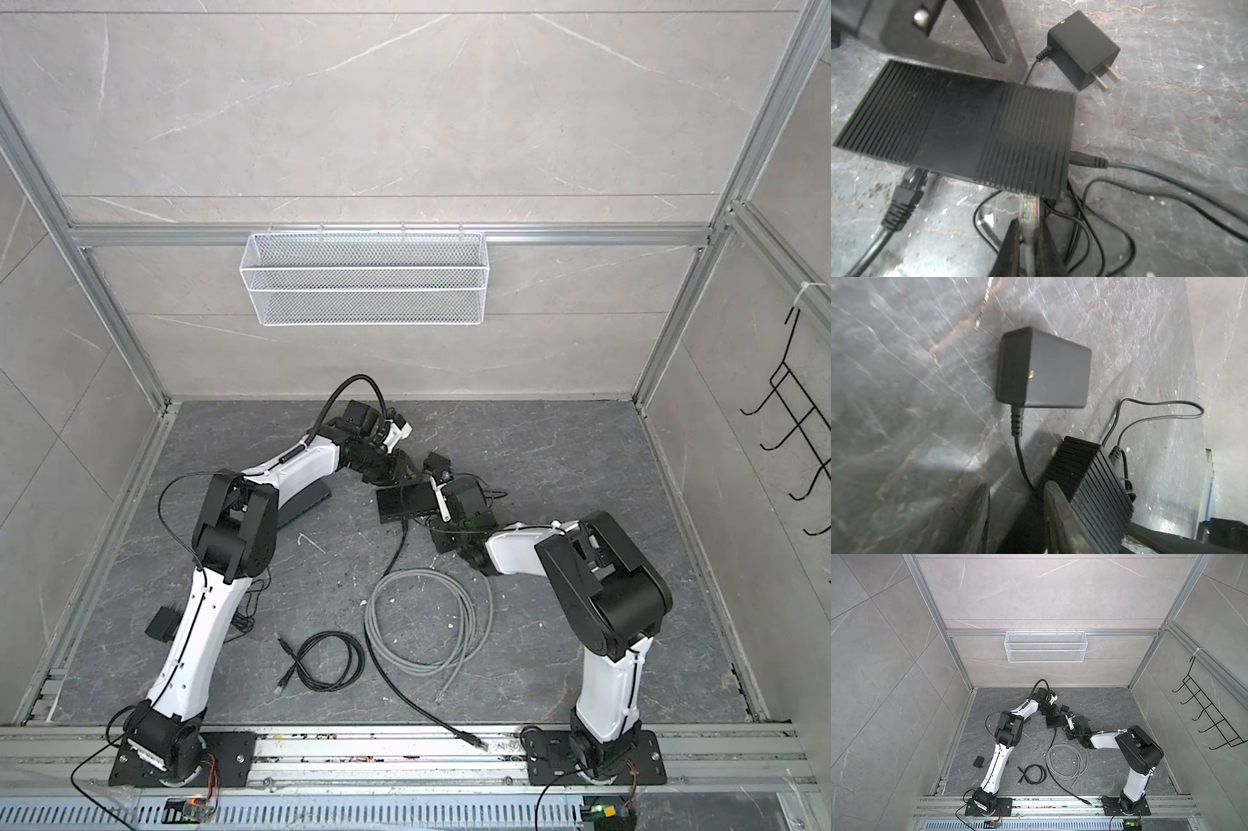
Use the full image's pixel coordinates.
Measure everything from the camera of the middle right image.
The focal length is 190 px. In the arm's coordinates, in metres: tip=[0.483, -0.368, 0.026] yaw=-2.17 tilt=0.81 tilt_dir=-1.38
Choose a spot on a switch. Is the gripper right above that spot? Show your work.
Switch: pixel (1096, 485)
Going straight down, the gripper lands at: (1001, 488)
Gap right in the picture ≈ 0.047 m
Gap up in the picture ≈ 0.000 m
Picture right, in the arm's axes = (cos(yaw), sin(yaw)) = (cos(-2.17), sin(-2.17)) = (-0.564, -0.826)
Picture up, in the arm's axes = (-sin(yaw), cos(yaw)) = (0.826, -0.564)
Move = gap right · picture right + gap up · picture up = 0.047 · (-0.564, -0.826) + 0.000 · (0.826, -0.564) = (-0.027, -0.039) m
Goal = tip + move = (0.483, -0.368) + (-0.027, -0.039) = (0.456, -0.407) m
Distance to move = √((-0.027)² + (-0.039)²) = 0.047 m
Lined up (within 0.02 m)? 0.047 ≥ 0.02, so no
